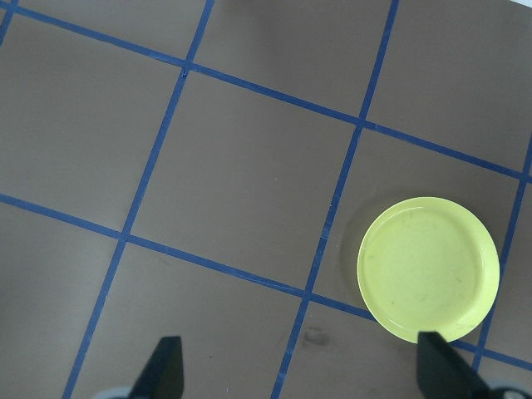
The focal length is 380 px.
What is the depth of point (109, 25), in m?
0.504
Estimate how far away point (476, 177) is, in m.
0.513
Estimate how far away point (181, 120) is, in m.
0.500
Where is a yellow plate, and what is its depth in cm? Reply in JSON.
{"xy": [429, 268], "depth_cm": 49.7}
